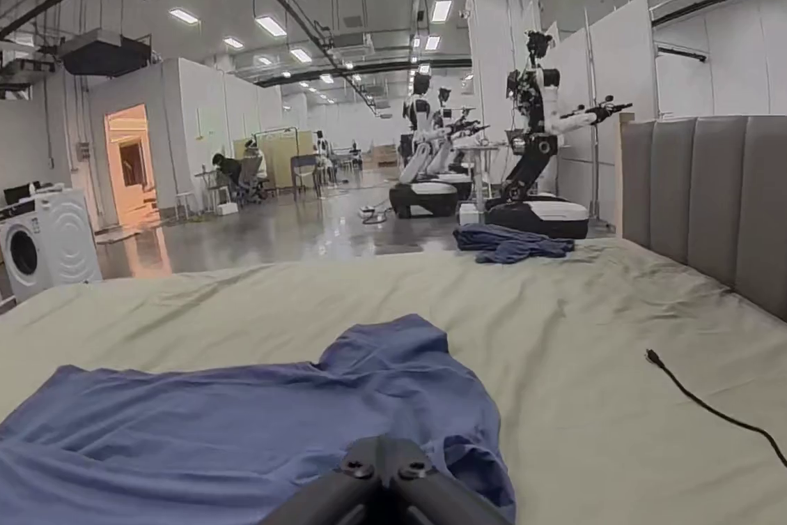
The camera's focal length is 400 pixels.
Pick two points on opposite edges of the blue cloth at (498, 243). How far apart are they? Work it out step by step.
True size: about 32.6 cm
Edges: (456, 242), (573, 247)
Size in the image = sqrt((573 - 456)^2 + (247 - 242)^2) = 117 px
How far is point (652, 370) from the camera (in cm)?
43.1
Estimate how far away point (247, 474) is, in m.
0.337
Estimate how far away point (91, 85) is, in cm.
602.4
